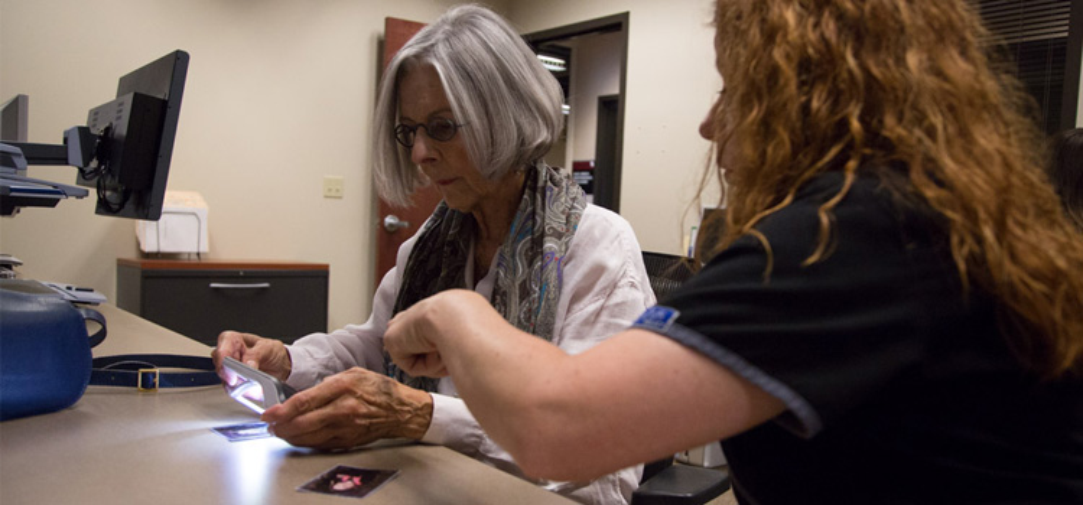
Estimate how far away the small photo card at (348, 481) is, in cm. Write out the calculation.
Edge pixels: (297, 489), (398, 472)
True size ≈ 11.4 cm
Size in the image = √((398 − 297)² + (489 − 472)²) = 102 px
Focal length ≈ 740 px
Depth = focal length × true size / size in the image = 740 × 11.4 / 102 = 82.7 cm
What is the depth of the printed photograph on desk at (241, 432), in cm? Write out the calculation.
Edge pixels: (213, 431), (266, 425)
True size ≈ 7.3 cm
Size in the image = √((266 − 213)² + (431 − 425)²) = 53 px
Depth = focal length × true size / size in the image = 740 × 7.3 / 53 = 101.9 cm
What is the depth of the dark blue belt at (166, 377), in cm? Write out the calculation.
Edge pixels: (90, 371), (215, 371)
True size ≈ 21.7 cm
Size in the image = 215 − 90 = 125 px
Depth = focal length × true size / size in the image = 740 × 21.7 / 125 = 128.5 cm
